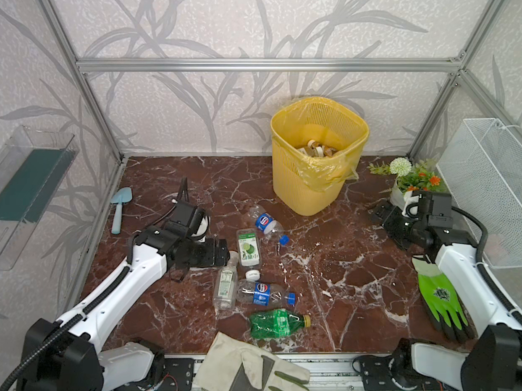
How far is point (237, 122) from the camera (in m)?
1.18
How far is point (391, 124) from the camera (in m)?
1.19
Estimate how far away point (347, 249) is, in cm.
98.1
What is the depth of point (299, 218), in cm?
105.3
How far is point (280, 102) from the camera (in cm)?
111.0
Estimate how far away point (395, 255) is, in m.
0.96
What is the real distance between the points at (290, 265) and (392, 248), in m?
0.33
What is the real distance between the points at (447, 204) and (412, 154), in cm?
67.3
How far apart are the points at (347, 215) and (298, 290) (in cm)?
32.9
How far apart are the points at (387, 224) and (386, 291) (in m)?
0.26
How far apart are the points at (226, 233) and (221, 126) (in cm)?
41.8
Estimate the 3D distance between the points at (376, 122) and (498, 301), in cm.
83.4
